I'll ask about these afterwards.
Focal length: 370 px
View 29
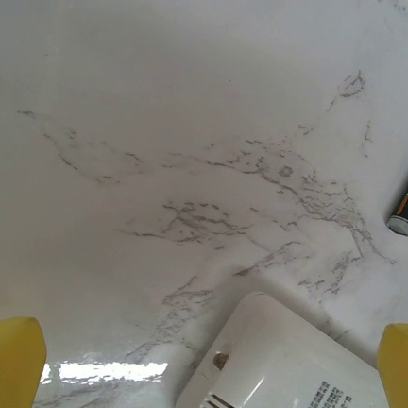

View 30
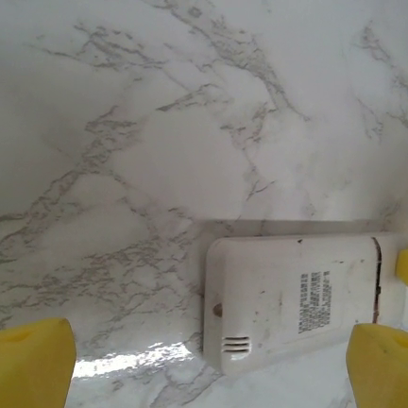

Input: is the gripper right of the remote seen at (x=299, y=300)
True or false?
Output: false
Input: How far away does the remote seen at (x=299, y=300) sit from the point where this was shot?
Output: around 6.1 inches
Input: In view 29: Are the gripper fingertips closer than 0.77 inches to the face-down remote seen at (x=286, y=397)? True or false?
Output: false
